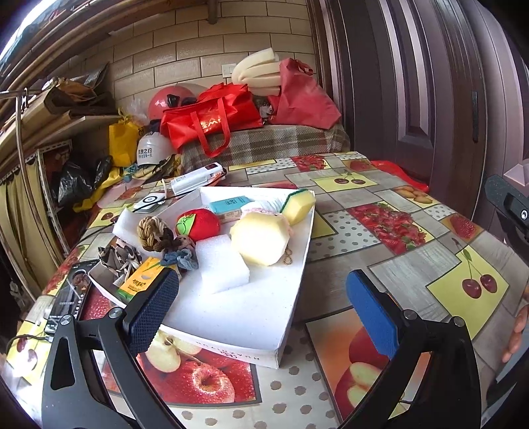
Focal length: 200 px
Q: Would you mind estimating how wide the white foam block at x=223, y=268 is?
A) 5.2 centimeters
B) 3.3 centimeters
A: A) 5.2 centimeters
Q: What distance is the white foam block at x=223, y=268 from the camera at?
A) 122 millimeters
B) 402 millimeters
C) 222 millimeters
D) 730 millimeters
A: C) 222 millimeters
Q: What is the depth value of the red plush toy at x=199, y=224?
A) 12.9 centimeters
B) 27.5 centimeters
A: B) 27.5 centimeters
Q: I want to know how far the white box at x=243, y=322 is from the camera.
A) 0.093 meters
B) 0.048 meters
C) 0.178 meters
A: C) 0.178 meters
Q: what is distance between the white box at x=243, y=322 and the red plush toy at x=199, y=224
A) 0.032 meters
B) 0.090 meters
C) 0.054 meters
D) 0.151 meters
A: D) 0.151 meters
